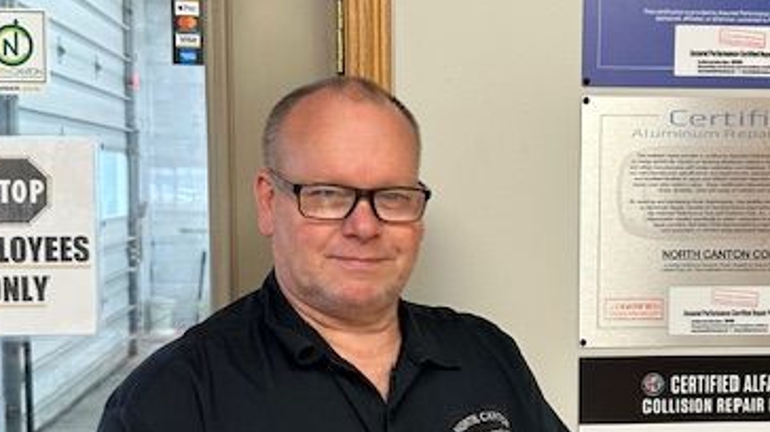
Prompt: What's your best estimate of how long the man's eyeglasses is?
Response: approximately 0.139 meters

